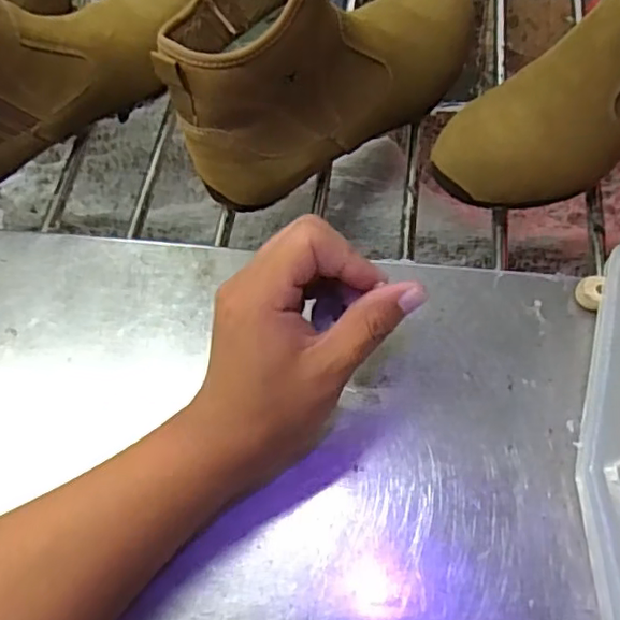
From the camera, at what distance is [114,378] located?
15.95 inches

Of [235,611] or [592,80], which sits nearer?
[235,611]

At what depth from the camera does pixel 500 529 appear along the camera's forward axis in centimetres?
35.4

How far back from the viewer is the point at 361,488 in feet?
1.210

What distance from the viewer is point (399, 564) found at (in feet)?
1.151

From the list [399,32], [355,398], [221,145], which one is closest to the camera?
[355,398]

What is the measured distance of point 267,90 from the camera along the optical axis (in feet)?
1.344

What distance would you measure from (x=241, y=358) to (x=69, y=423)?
166 millimetres

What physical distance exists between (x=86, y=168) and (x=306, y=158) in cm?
38.6

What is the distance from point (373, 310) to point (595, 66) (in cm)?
27.6

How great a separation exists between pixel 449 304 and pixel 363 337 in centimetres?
13.7

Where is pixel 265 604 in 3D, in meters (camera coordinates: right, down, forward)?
(-0.023, 0.156, 0.348)

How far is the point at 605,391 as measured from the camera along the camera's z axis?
1.157ft

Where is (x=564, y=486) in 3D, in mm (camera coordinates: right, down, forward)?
(144, 100, 361)

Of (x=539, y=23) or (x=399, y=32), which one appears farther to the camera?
(x=539, y=23)

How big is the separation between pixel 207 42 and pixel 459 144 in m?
0.184

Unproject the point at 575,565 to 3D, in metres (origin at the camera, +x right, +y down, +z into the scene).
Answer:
(0.142, 0.137, 0.344)

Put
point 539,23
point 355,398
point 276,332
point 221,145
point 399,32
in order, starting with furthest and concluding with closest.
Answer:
1. point 539,23
2. point 399,32
3. point 221,145
4. point 355,398
5. point 276,332

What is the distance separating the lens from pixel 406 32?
1.584 ft

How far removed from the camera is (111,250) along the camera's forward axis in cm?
45.2

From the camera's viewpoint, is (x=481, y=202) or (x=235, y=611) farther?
(x=481, y=202)

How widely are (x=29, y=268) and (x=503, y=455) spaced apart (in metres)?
0.336

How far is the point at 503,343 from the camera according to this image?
0.400m
